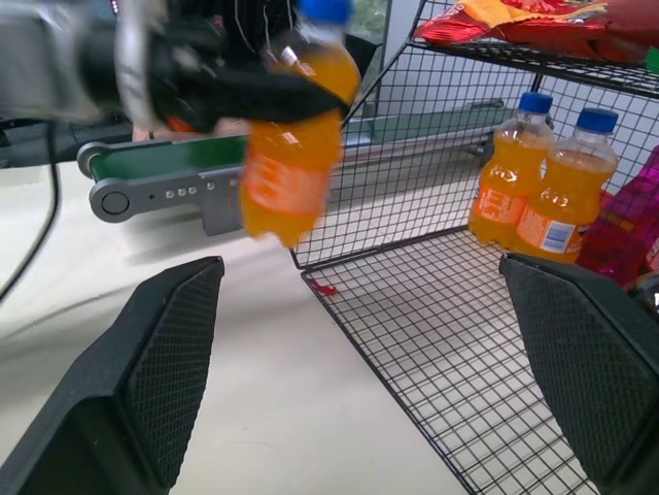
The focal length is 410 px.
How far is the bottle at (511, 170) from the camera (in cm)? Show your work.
True size ≈ 15.2 cm
Opposite edges: (488, 241), (538, 94)
Size in pixels = √((538 − 488)² + (241 − 94)²) = 155 px
Depth = focal length × true size ÷ size in pixels = 410 × 15.2 ÷ 155 = 40.2 cm
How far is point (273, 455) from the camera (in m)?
0.256
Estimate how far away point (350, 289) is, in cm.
39.5
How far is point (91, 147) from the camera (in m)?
0.417
